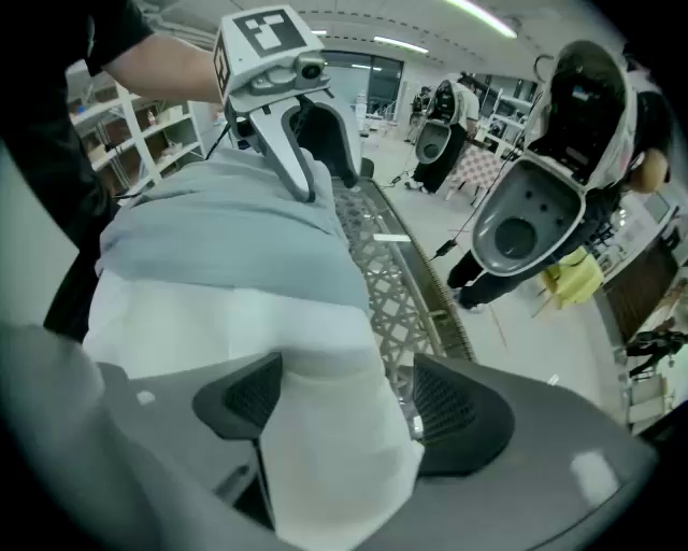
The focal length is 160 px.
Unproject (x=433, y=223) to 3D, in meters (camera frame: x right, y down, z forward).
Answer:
(0.936, -0.542, 1.511)

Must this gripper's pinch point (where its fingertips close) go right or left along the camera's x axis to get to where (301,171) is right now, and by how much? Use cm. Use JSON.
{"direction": "left", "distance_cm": 2.9}

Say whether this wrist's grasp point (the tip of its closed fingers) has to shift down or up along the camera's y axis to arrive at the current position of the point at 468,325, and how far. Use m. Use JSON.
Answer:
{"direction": "down", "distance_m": 0.288}

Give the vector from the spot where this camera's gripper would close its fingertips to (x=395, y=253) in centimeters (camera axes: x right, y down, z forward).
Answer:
(11.1, -9.8, 21.1)

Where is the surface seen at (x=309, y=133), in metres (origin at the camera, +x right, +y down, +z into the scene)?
(-0.040, -0.164, 0.150)

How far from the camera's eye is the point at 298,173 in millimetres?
122

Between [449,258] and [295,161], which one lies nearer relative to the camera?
[295,161]

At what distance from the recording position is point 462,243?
1.37 metres

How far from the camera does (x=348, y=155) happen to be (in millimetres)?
140

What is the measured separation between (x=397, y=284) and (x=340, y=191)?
330 millimetres

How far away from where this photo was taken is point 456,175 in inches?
58.89

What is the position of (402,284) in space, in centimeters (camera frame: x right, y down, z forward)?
(10.5, 1.6, 27.7)

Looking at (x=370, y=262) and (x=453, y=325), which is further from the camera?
(x=370, y=262)

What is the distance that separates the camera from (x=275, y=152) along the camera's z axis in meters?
0.11

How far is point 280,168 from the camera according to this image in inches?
4.61

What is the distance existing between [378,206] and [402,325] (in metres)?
0.32

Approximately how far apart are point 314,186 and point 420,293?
9.33 inches

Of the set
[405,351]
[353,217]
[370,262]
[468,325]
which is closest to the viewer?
[405,351]

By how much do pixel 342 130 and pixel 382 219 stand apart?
0.873 ft

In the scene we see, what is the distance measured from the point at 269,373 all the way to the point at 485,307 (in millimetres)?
1465

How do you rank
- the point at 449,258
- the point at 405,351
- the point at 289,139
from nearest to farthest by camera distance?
the point at 289,139 < the point at 405,351 < the point at 449,258

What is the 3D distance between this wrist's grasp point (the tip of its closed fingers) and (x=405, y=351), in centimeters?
15.4

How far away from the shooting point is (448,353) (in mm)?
207

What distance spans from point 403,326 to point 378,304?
0.05 meters

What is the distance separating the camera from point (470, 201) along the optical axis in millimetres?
1906

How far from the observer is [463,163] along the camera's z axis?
1360 millimetres

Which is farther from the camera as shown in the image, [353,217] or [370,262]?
[353,217]
